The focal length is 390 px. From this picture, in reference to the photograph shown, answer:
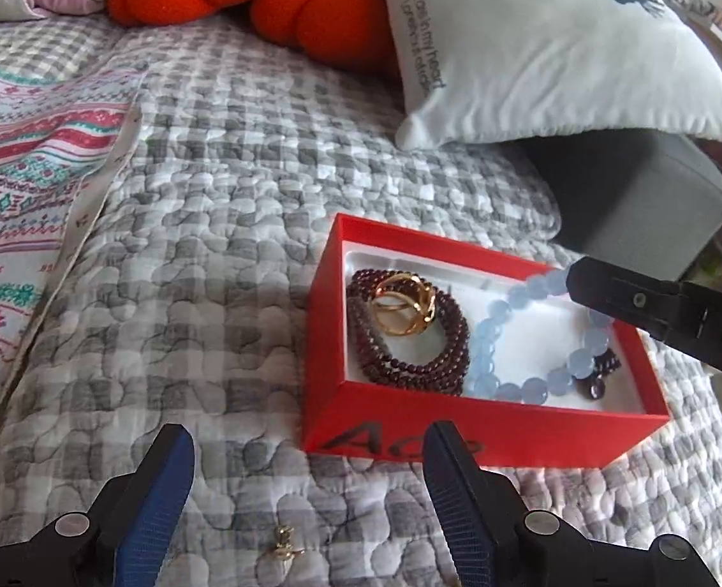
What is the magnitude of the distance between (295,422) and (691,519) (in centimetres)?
27.1

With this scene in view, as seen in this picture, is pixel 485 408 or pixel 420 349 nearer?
pixel 485 408

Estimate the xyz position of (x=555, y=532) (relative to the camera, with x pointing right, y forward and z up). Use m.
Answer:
(0.034, 0.068, -0.040)

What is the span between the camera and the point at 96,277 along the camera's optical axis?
0.728ft

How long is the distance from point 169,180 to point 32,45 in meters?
0.430

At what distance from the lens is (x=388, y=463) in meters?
0.202

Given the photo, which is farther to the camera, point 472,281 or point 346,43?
point 346,43

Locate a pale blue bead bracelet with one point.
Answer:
(502, 333)

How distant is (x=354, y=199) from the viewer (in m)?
0.336

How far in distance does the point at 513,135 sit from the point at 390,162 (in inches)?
5.28

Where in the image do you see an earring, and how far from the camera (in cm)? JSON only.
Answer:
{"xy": [285, 542], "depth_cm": 16.0}

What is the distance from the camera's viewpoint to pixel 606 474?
0.776 feet

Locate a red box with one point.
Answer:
[471,437]

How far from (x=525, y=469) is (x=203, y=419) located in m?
0.162

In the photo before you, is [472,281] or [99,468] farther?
[472,281]

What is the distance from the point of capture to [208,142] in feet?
1.180

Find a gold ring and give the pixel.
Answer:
(404, 304)

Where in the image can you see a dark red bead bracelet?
(407,361)

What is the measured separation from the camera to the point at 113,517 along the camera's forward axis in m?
0.074

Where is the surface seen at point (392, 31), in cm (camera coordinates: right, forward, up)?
(4.2, 47.5, 29.5)

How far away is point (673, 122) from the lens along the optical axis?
38.1 cm

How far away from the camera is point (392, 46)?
0.512m
